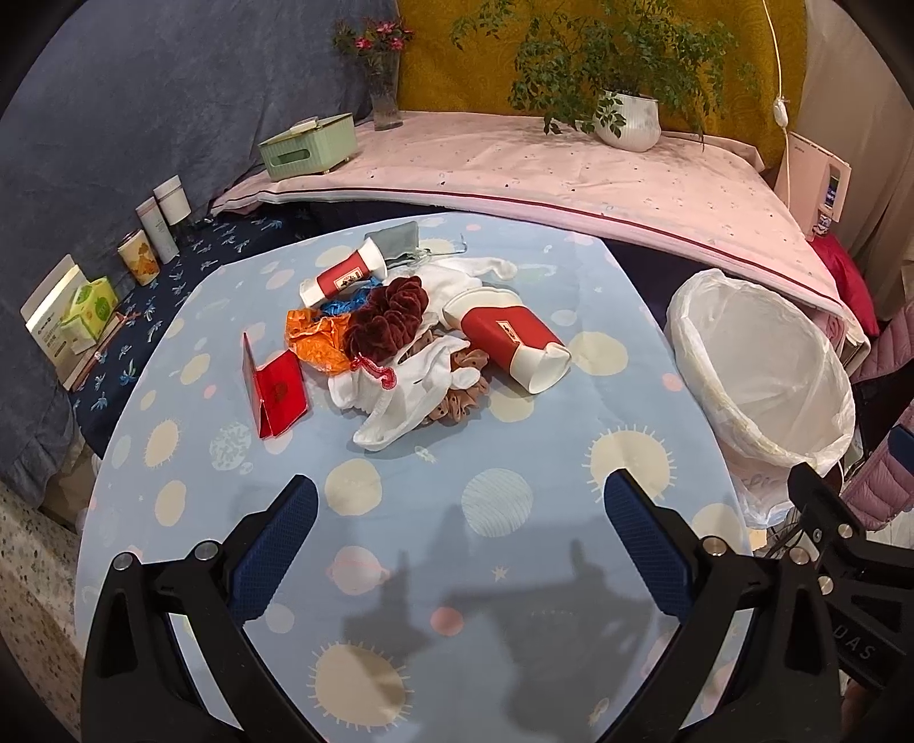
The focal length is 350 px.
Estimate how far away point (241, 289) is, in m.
0.445
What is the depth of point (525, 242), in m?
0.413
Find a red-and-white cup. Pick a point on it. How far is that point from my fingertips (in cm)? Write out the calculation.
Where the fingertips would meet: at (457, 462), depth ≈ 13.1 cm
Red-and-white cup: at (496, 320), depth ≈ 26.5 cm
Forward = object depth - fingertip depth = 26.5 - 13.1 = 13.4 cm
Right of the fingertips ≈ 2.9 cm
Down from the fingertips ≈ -7.3 cm
Distance = √(forward² + right² + down²) = √(13.4² + 2.9² + (-7.3)²) = 15.5 cm
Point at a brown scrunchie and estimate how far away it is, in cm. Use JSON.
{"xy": [385, 323], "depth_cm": 23.4}
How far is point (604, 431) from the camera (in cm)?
23.9
